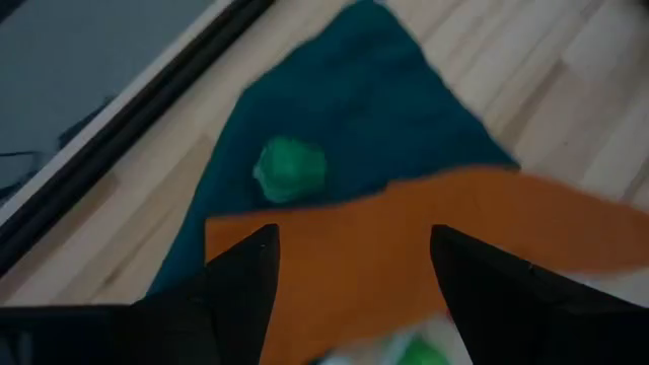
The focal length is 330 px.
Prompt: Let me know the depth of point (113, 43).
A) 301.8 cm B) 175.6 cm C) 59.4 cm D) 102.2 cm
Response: D)

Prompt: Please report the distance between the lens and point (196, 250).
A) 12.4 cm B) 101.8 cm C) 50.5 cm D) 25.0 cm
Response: D)

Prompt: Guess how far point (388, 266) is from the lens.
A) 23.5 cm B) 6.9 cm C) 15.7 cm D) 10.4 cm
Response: A)

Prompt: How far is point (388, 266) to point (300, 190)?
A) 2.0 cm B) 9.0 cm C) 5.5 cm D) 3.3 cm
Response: B)

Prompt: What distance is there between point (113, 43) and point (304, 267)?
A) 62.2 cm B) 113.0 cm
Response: B)

